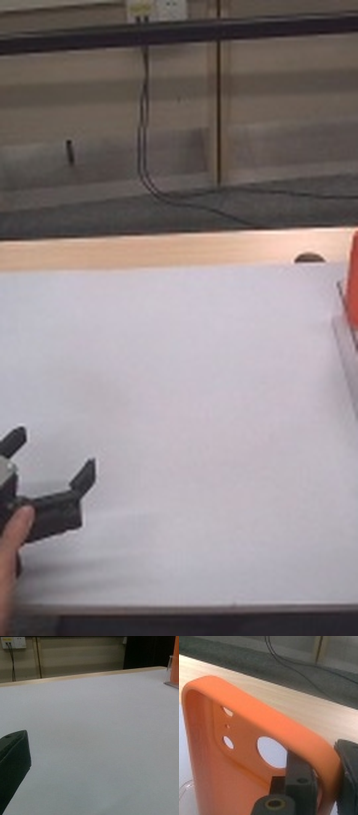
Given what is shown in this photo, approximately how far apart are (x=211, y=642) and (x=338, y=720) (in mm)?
1432

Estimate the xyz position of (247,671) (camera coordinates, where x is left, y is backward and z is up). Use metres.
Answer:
(0.109, -1.467, 0.288)

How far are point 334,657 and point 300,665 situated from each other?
0.228 metres

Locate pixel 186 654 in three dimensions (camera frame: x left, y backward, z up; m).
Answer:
(0.442, -1.537, 0.386)

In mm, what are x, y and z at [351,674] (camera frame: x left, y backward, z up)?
(-478, -1492, 296)

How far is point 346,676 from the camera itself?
4.854 ft

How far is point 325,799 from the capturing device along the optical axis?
8.8cm

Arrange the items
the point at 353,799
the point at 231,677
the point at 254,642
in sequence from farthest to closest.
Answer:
the point at 254,642
the point at 231,677
the point at 353,799

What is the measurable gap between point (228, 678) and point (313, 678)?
1134 mm

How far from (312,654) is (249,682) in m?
1.213

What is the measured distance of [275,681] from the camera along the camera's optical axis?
1425mm

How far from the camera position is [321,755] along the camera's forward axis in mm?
89

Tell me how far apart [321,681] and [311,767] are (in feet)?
4.611

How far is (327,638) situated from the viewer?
4.566 feet

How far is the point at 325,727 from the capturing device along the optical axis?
0.326 m

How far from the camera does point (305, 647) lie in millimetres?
1626

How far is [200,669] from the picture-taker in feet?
1.279

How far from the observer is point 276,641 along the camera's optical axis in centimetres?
165.3

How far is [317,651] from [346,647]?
0.282 metres

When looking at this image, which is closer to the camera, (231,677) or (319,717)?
(319,717)

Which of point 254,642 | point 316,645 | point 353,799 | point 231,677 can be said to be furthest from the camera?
point 254,642

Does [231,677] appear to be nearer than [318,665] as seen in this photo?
Yes

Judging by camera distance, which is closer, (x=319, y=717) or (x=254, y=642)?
(x=319, y=717)
